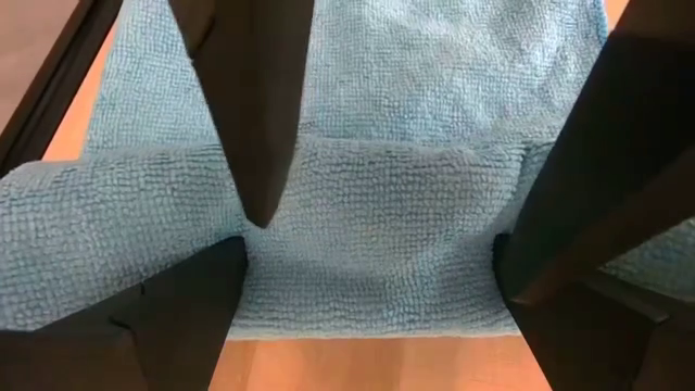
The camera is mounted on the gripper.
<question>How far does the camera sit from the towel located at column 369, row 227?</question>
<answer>10.3cm</answer>
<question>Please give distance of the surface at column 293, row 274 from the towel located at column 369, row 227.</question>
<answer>2.7cm</answer>
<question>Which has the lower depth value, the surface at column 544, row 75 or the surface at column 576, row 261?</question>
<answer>The surface at column 576, row 261</answer>
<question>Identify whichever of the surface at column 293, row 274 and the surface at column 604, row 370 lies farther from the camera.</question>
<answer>The surface at column 293, row 274</answer>
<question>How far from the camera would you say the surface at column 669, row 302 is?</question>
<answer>6.7cm</answer>
